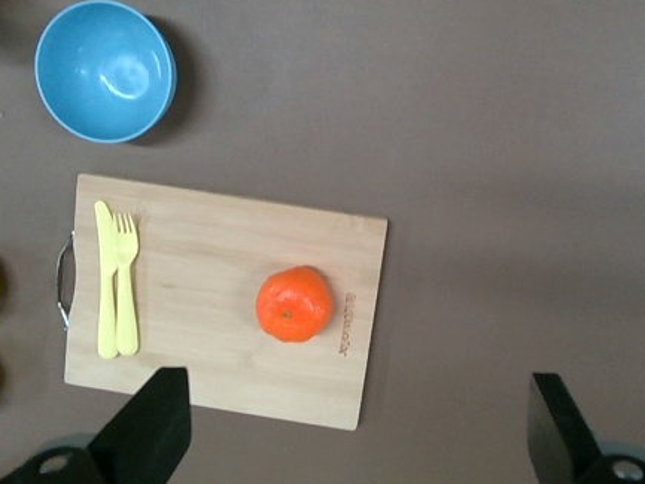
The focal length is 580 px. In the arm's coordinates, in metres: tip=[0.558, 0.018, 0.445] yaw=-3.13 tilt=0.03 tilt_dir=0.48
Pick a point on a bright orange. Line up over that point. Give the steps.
Bright orange: pixel (294, 300)
Going straight down, the gripper lands at: (399, 202)
Gap right in the image ~ -0.101 m
Gap up in the image ~ -0.085 m
Image right, in the arm's axes = (cos(yaw), sin(yaw)) = (cos(-3.13), sin(-3.13)) = (-1.000, -0.012)
Image up, in the arm's axes = (-sin(yaw), cos(yaw)) = (0.012, -1.000)
Move = gap right * image right + gap up * image up = -0.101 * (-1.000, -0.012) + (-0.085) * (0.012, -1.000) = (0.100, 0.086) m
Target = tip + move = (0.558, 0.018) + (0.100, 0.086) = (0.658, 0.104) m
Length of the move = sqrt(0.100**2 + 0.086**2) = 0.132 m
Lined up already (within 0.02 m)? 0.132 >= 0.02, so no
